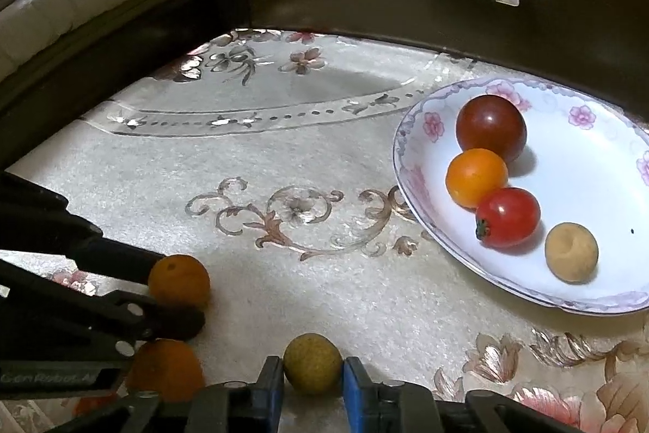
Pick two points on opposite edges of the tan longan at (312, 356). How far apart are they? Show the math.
Physical size ≈ 2.2 cm
Edge pixels: (312, 333), (312, 396)
Size in pixels = 396 - 333 = 63 px
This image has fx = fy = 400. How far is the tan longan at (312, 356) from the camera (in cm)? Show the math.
Distance = focal length × physical size / size in pixels = 400 × 2.2 / 63 = 14.0 cm
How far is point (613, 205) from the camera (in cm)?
18.3
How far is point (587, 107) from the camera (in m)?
0.207
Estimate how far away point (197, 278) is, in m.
0.179
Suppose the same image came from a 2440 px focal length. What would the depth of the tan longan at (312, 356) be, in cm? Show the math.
Distance = focal length × physical size / size in pixels = 2440 × 2.2 / 63 = 85.2 cm
